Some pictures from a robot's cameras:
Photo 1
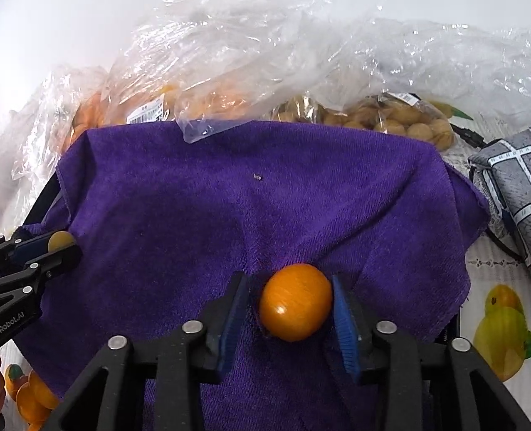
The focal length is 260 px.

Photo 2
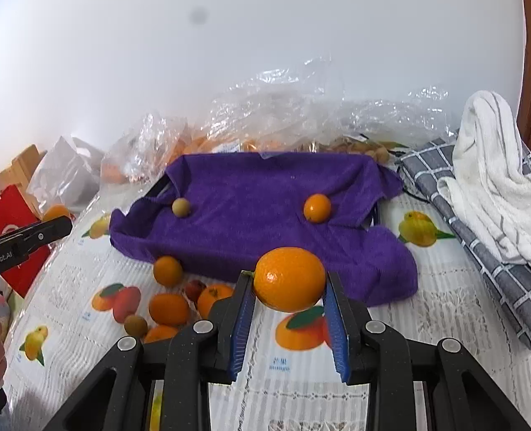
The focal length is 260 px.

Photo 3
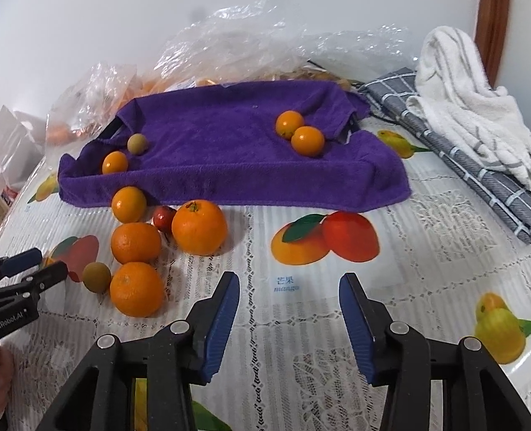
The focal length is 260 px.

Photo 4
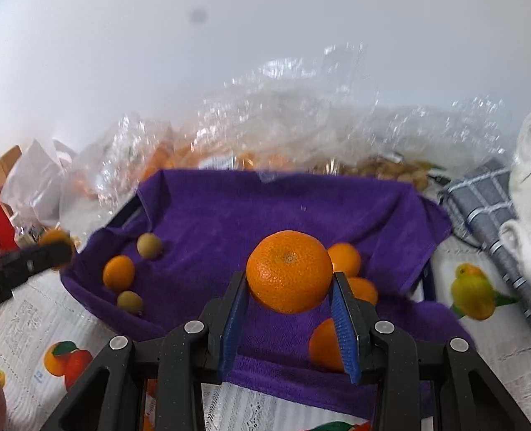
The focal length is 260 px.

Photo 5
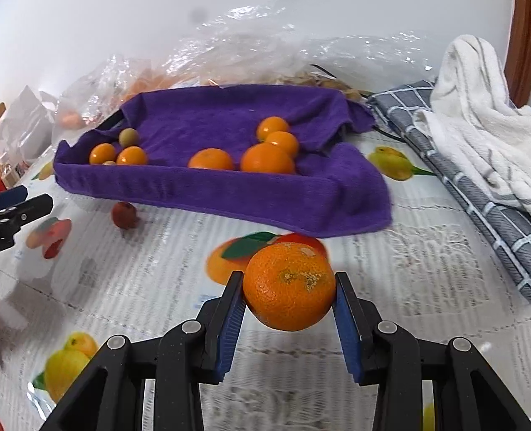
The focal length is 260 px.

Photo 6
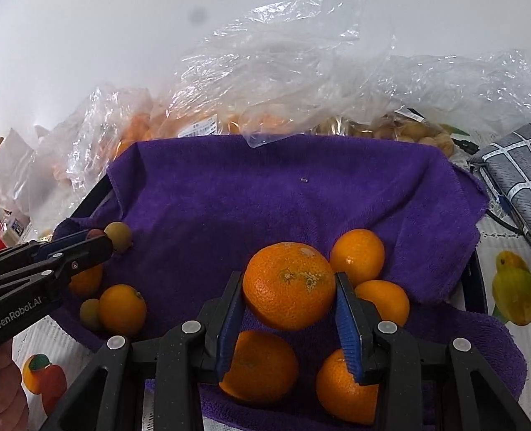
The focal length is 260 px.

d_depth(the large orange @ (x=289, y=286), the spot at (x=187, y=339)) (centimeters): 2.7
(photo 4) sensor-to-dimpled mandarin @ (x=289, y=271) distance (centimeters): 10.3
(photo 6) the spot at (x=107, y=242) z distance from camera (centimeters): 16.4
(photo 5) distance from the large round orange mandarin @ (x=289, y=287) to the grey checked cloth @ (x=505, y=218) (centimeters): 19.5
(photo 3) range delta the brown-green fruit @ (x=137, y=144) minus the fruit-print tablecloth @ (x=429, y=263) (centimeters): 11.2
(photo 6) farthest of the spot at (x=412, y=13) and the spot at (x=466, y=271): spot at (x=412, y=13)
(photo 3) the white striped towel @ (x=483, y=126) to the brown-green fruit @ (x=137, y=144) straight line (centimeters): 41.1
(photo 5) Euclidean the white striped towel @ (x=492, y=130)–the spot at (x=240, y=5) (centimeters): 41.2
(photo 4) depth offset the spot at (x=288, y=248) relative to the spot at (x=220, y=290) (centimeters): -10.1
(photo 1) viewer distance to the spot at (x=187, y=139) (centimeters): 15.4
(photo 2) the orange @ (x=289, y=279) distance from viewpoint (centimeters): 10.2
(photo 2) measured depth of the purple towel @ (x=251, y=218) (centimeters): 33.2
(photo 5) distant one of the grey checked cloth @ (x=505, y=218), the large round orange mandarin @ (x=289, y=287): grey checked cloth
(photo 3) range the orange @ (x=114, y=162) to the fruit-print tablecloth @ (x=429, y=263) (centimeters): 32.0
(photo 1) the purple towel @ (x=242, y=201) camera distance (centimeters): 16.8
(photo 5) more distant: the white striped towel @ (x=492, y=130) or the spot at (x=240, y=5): spot at (x=240, y=5)
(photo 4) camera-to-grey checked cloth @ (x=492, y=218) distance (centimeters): 18.0
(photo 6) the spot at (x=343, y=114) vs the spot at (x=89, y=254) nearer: spot at (x=89, y=254)
